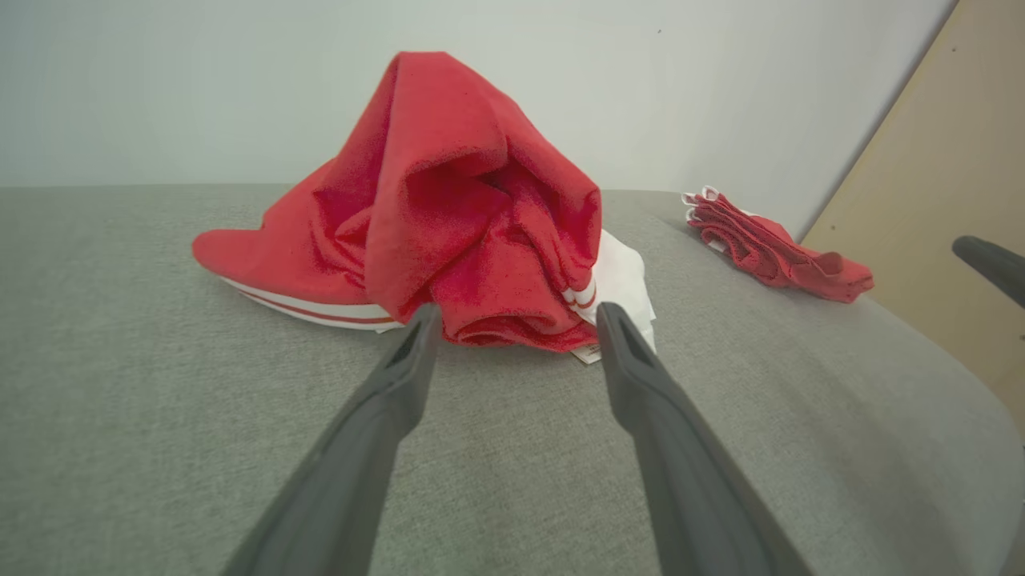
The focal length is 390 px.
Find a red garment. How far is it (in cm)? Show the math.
Pixel: (781, 262)
Endpoints: (693, 213), (857, 296)
Size in the image = √((857 − 693)² + (296 − 213)²) = 184 px
Actual size ≈ 17.8 cm
Distance = focal length × actual size / size in the image = 390 × 17.8 / 184 = 37.7 cm
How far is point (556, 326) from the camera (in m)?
0.186
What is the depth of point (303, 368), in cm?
17.3
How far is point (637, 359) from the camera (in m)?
0.088
